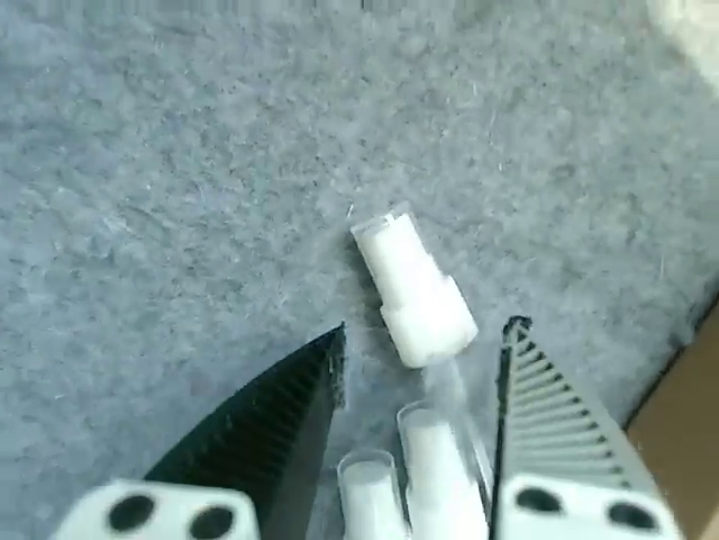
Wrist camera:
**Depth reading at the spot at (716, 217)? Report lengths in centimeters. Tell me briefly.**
About 14.6 cm.

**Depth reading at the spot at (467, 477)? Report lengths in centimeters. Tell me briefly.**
About 14.3 cm.

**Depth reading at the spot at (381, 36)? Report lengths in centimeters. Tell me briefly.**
About 13.2 cm.

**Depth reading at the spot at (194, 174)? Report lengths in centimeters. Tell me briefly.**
About 13.7 cm.

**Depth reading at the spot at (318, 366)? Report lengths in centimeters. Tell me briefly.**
About 11.8 cm.

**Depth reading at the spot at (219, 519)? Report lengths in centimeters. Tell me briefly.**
About 7.5 cm.

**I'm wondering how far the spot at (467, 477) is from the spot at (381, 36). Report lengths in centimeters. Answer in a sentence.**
That's roughly 12.2 cm.

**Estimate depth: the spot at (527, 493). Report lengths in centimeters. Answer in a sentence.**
Its depth is about 7.6 cm.

